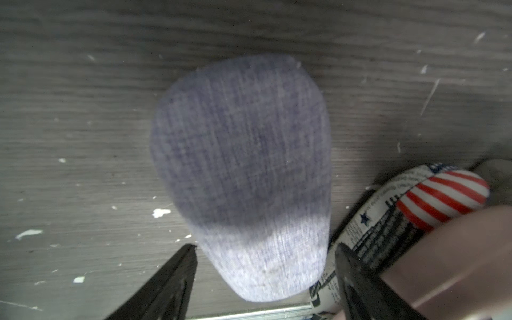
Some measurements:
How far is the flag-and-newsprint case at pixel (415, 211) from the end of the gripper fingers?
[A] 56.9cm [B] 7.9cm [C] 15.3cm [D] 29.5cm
B
